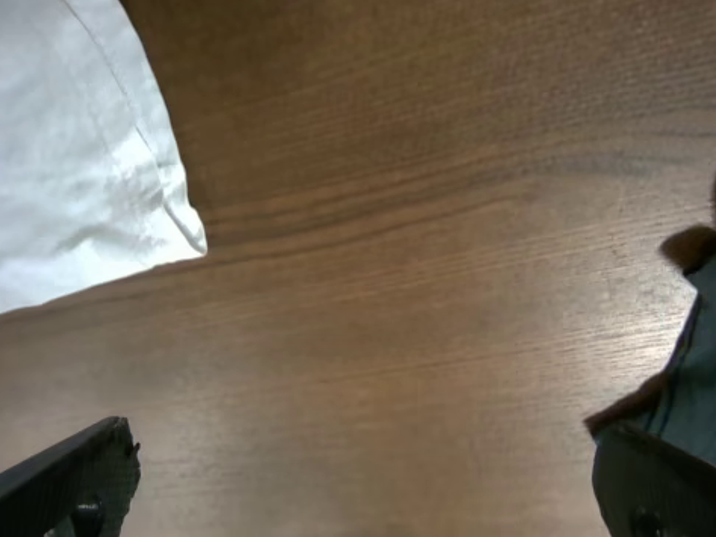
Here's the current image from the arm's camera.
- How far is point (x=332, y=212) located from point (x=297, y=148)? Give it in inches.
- 1.3 inches
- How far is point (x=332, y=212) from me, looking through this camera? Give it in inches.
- 8.8 inches
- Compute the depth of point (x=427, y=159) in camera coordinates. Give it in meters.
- 0.209 meters
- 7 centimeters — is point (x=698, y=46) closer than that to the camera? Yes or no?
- No
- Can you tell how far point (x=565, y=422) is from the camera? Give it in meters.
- 0.247 meters
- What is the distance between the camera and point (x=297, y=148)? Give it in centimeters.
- 21.6 centimeters
